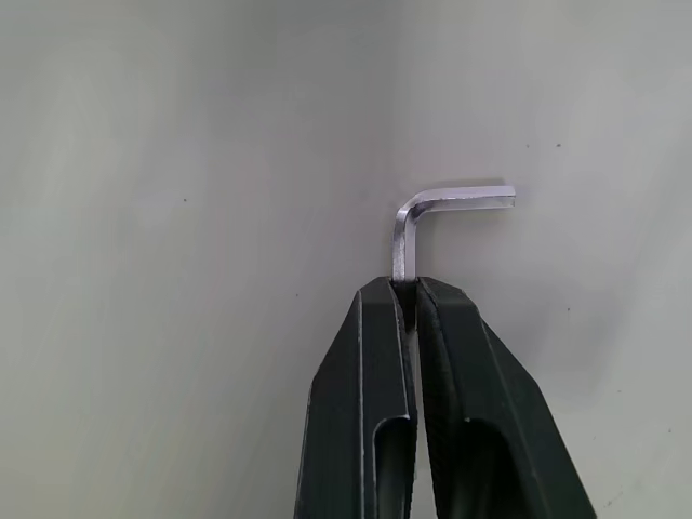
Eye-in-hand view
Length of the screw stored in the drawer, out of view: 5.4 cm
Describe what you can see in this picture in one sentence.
Two black gripper fingers reach in from the bottom edge around one arm of a silver L-shaped hex key, above a plain pale grey surface with a few dark specks.
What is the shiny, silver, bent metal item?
A hex key
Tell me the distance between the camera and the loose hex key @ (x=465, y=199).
4.0 inches
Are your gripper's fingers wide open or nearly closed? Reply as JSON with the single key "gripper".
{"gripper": "nearly closed"}
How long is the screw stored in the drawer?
5.4 cm
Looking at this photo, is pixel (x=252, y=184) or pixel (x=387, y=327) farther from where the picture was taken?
Pixel (x=252, y=184)
